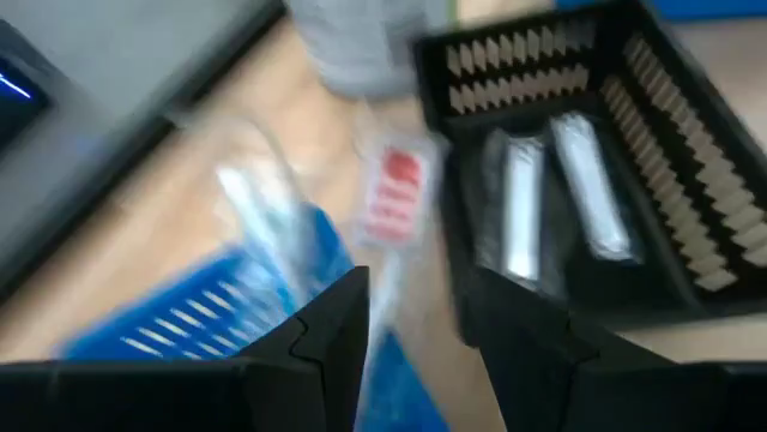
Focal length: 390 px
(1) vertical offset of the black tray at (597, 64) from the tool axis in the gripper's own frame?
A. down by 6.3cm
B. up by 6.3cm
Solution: B. up by 6.3cm
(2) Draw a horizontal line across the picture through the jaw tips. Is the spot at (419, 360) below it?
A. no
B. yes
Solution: B. yes
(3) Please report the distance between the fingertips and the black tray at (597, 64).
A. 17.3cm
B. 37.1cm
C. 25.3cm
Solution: A. 17.3cm
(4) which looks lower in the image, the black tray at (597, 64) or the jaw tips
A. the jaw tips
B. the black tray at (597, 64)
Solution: A. the jaw tips
